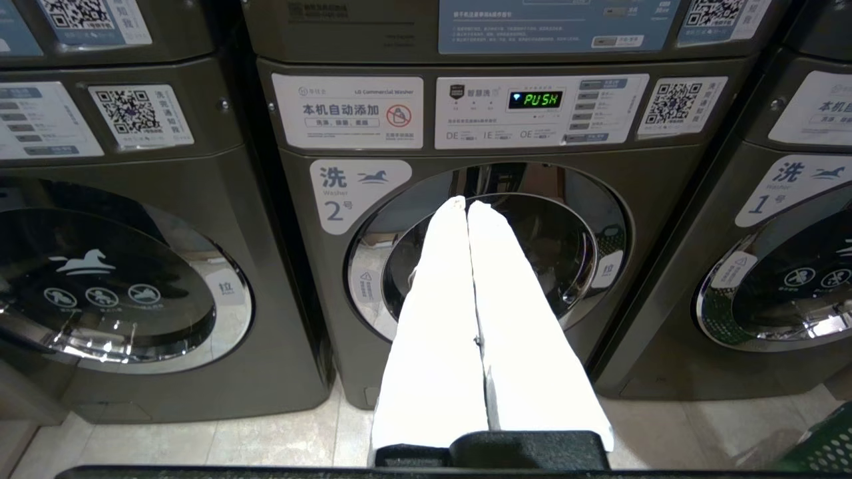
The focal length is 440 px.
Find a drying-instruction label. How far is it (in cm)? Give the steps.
Position in the image: (344, 112)
Edge pixels: (278, 111), (422, 113)
Apparent size = √((422 − 278)² + (113 − 111)²) = 144 px
True size ≈ 18.9 cm
Distance from the camera = focal length × true size ÷ apparent size = 440 × 18.9 ÷ 144 = 57.8 cm
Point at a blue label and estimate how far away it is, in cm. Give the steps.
Position in the image: (486, 27)
Edge pixels: (439, 26), (670, 26)
Apparent size = 670 − 439 = 231 px
True size ≈ 27.8 cm
Distance from the camera = focal length × true size ÷ apparent size = 440 × 27.8 ÷ 231 = 53.0 cm
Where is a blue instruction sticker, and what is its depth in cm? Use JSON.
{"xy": [723, 20], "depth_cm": 52.5}
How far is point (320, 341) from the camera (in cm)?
111.9
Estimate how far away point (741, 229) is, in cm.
76.6
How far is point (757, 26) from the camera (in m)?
0.536
